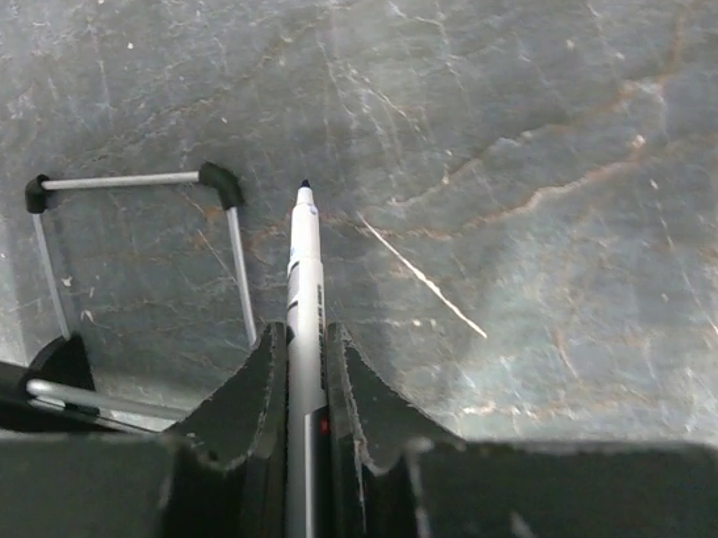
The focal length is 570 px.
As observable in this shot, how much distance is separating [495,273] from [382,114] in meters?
0.07

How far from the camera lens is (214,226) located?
0.27m

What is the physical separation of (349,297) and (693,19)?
0.498 ft

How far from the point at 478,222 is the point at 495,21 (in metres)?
0.07

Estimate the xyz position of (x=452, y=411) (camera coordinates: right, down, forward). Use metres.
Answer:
(0.039, 0.060, 0.241)

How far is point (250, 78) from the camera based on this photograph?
23.5 centimetres

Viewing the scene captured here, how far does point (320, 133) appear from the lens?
8.99 inches

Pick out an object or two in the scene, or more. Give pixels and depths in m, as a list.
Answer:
- marker (303, 280): 0.148 m

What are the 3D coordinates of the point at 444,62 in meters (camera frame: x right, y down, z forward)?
(0.029, -0.072, 0.199)

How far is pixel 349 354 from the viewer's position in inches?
4.60

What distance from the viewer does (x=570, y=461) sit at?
0.113ft

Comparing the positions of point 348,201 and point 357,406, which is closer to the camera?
point 357,406

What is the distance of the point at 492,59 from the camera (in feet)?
0.63

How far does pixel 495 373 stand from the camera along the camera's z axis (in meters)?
0.23

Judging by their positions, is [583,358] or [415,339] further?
[415,339]

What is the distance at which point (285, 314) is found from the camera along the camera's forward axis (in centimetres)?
26.6

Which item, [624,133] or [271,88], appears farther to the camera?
[271,88]

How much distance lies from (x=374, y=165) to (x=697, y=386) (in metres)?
0.14
